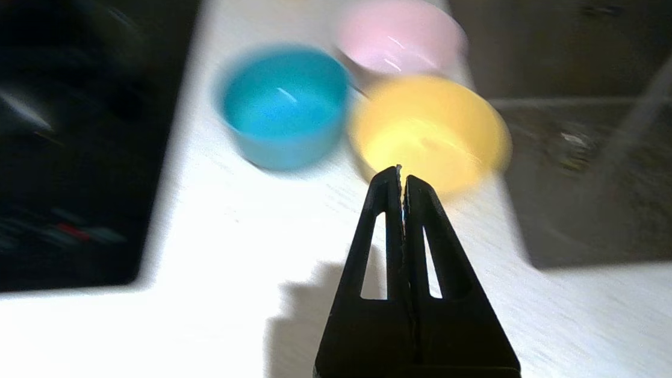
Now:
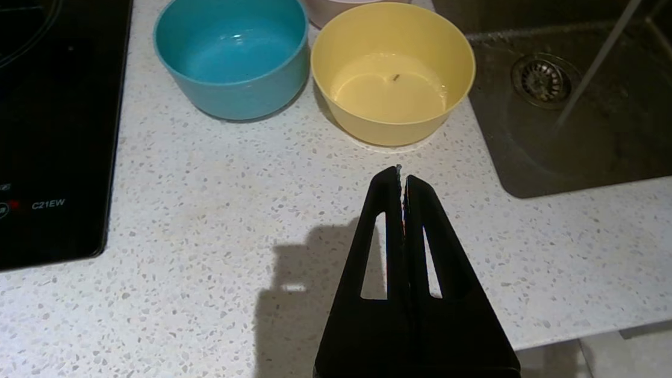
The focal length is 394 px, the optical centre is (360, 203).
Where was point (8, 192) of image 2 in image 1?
[58, 216]
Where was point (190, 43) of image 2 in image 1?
[241, 95]
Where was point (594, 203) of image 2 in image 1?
[613, 282]
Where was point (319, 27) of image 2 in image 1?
[360, 91]
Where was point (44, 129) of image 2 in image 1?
[100, 161]
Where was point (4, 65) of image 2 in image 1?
[75, 101]
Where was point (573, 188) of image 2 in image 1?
[592, 265]
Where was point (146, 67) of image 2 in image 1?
[201, 115]
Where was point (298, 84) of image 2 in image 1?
[335, 142]
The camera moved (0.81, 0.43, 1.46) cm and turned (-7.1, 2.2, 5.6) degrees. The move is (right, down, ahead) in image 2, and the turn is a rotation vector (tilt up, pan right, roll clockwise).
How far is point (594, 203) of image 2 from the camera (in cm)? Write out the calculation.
Same point in image 1: (613, 282)
Lens distortion: small
Corrected for the turn = (613, 282) rotated by (7.1, -2.2, -5.6) degrees = (593, 208)
Shift in y = 208 - 203 = 5 px, too small to triangulate
Depth ≈ 29.6 cm
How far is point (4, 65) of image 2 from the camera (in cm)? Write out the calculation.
Same point in image 1: (75, 101)
Lens distortion: small
Corrected for the turn = (75, 101) rotated by (7.1, -2.2, -5.6) degrees = (28, 75)
Shift in x = 28 - 4 = 24 px
Pixels from centre = 28 - 360 = -332 px
Depth = (focal length × move right - pixels from centre × move ahead) / shift = (394 × 0.81 - (-332) × 1.46) / 24 = (319.14 - (-484.72)) / 24 = 803.86 / 24 = 33.5 cm
